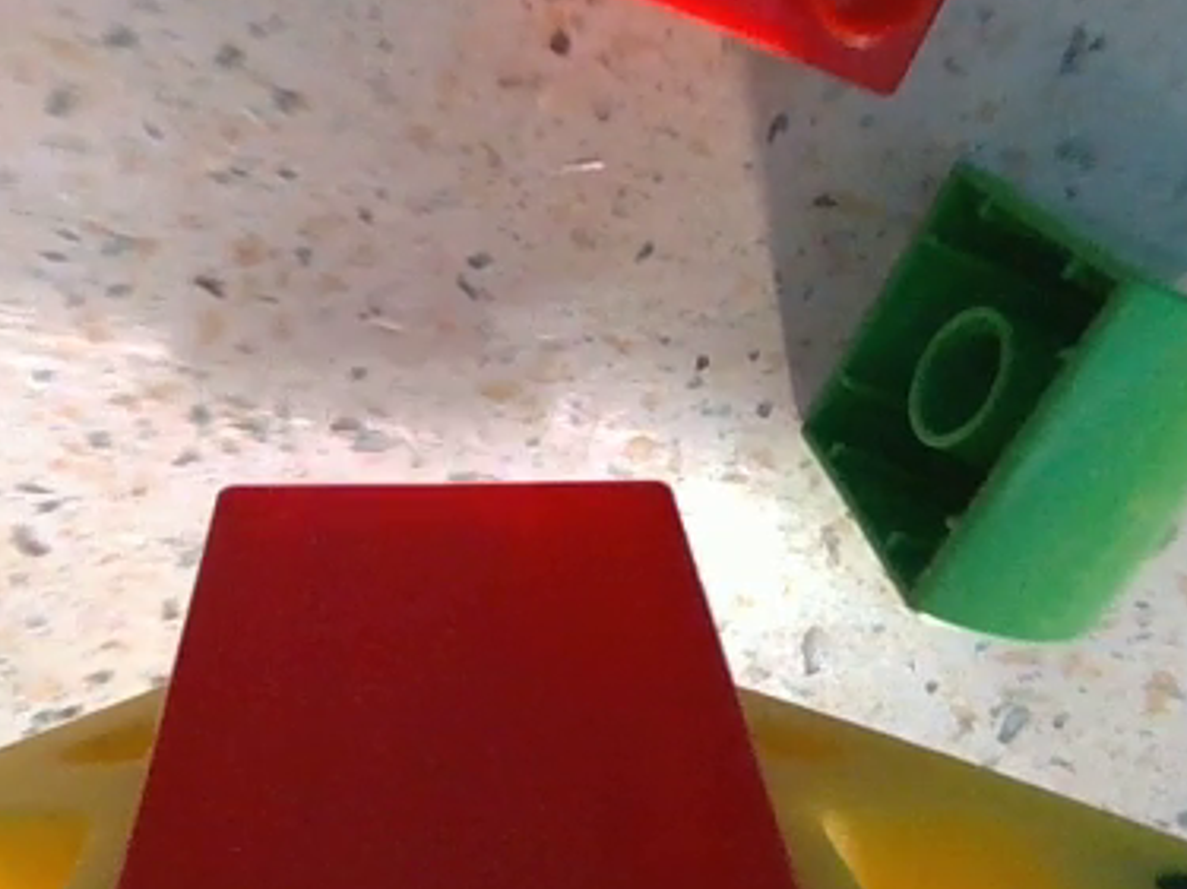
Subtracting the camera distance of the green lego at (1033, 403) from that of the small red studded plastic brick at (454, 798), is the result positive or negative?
negative
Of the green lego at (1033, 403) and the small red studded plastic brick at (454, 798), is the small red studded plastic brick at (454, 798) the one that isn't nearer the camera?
no
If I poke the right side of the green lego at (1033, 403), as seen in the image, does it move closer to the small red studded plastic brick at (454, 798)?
yes
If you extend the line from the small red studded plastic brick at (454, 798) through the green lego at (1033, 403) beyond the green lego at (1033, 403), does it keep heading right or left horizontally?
right
